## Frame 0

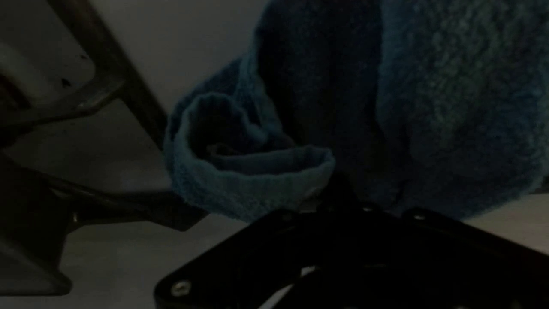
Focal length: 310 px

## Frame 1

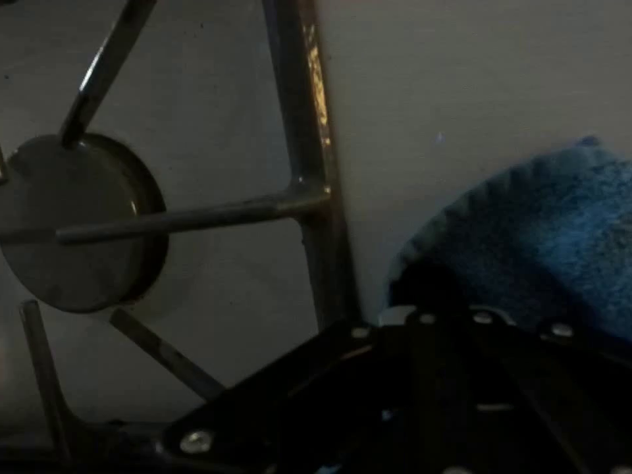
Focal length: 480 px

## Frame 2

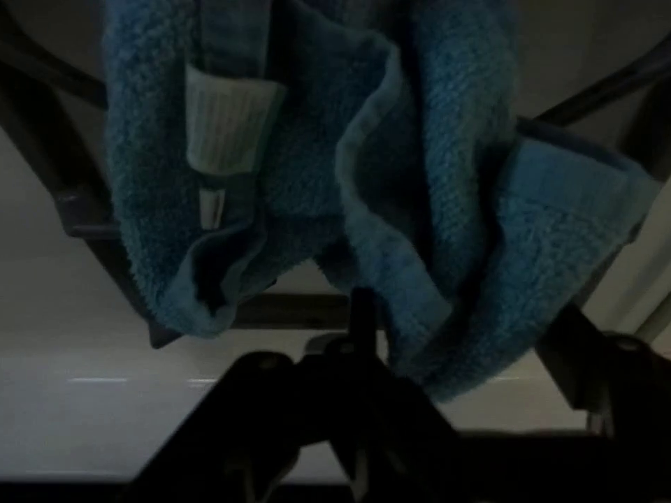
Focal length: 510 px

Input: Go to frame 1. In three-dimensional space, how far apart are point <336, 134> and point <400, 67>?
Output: approx 0.032 m
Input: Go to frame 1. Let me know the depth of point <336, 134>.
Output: Approximately 0.176 m.
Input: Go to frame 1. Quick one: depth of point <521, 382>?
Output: Approximately 0.092 m.
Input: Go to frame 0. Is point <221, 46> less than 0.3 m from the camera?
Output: Yes.
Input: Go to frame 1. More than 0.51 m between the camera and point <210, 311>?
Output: No.
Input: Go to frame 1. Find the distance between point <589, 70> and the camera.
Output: Depth: 0.144 m.
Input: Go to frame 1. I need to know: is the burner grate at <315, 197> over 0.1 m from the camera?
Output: Yes.
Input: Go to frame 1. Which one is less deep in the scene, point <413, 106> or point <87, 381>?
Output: The nearer one is point <413, 106>.
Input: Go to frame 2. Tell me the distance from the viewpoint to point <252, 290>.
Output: I'd say 0.196 m.
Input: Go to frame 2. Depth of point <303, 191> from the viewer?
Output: Approximately 0.172 m.
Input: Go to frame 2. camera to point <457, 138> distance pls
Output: I'd estimate 0.137 m.
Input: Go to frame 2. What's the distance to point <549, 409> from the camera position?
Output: I'd say 0.413 m.
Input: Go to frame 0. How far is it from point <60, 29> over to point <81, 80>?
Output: Approximately 0.033 m.
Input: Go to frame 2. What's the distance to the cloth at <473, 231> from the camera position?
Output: 0.143 m from the camera.
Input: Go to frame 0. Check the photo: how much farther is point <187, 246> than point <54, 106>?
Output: 0.150 m more distance.
